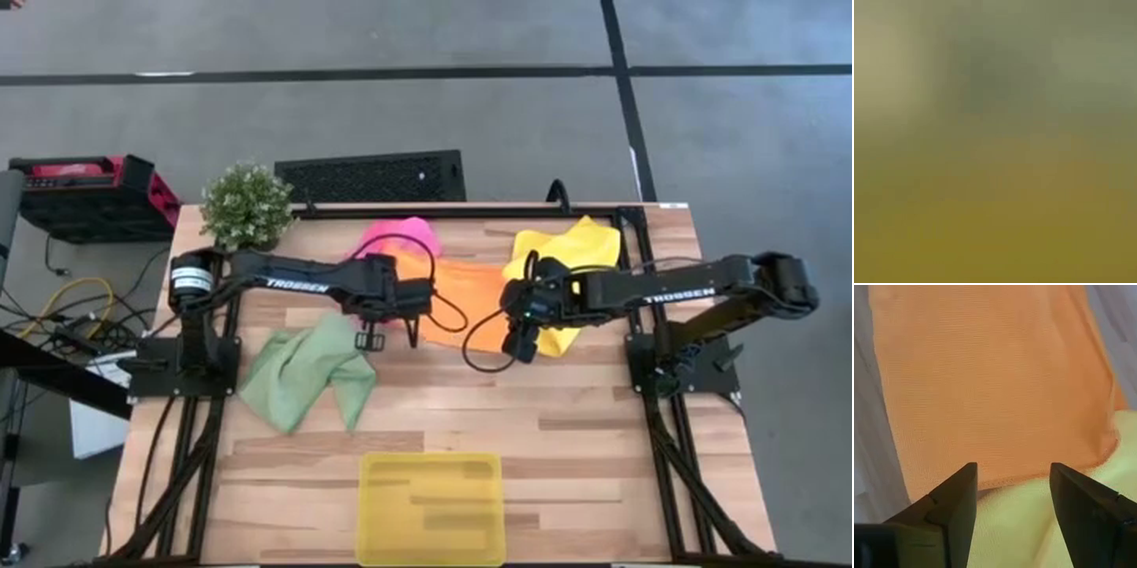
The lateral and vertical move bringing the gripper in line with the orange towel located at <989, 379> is 1 cm left and 2 cm up.
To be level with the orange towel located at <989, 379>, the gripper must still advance 12 cm.
